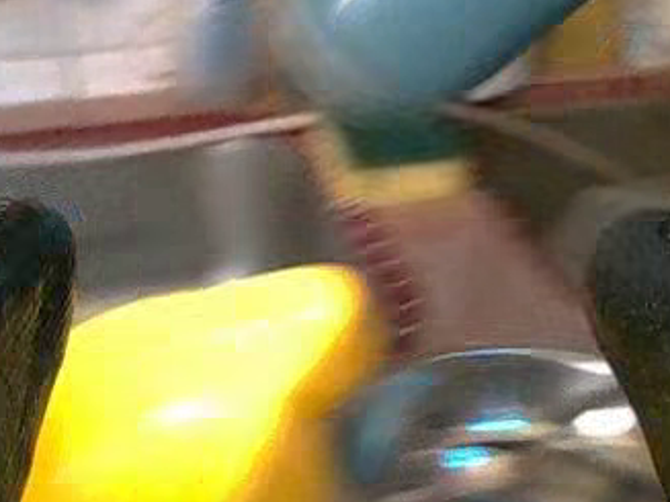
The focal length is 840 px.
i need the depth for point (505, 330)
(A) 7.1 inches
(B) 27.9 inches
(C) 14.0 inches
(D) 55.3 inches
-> C
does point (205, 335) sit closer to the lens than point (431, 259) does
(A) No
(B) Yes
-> B
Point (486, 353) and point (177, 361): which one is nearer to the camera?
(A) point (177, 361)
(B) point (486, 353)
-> A
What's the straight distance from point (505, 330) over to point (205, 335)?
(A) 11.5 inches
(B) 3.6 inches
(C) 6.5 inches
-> C
